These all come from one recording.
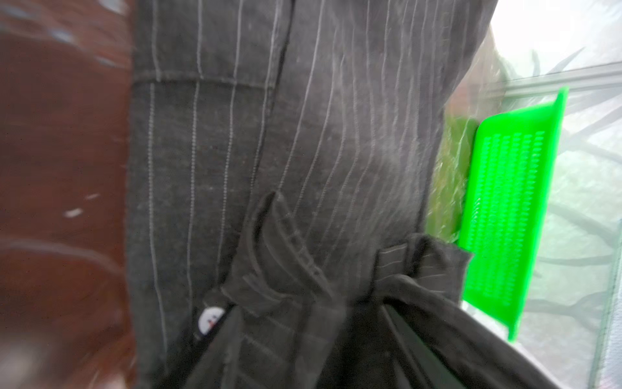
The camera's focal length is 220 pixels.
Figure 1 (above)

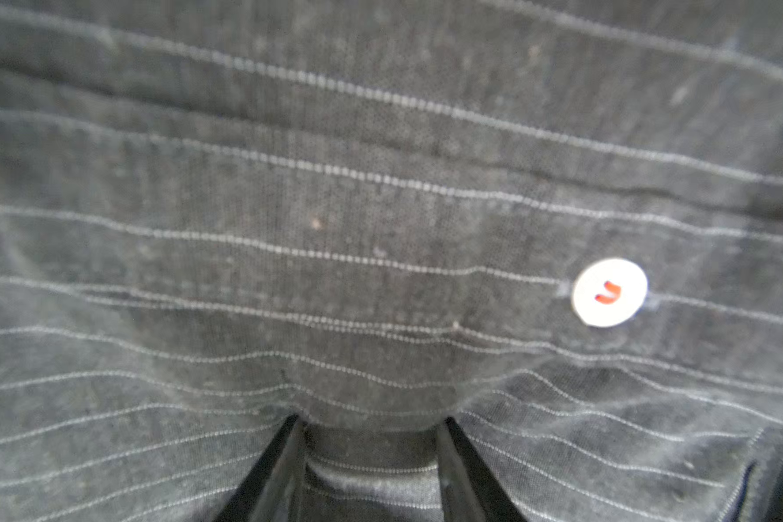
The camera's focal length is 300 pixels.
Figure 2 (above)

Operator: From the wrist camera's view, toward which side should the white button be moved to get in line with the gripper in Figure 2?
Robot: left
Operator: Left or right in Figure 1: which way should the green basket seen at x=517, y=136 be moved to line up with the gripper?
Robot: left
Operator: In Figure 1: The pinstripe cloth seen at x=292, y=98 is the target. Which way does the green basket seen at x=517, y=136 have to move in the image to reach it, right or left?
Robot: left
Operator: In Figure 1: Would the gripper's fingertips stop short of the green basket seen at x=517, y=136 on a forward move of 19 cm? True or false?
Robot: true
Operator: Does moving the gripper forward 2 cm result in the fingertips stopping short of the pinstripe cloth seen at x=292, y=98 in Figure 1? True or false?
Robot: true
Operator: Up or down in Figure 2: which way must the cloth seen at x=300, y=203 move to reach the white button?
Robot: down
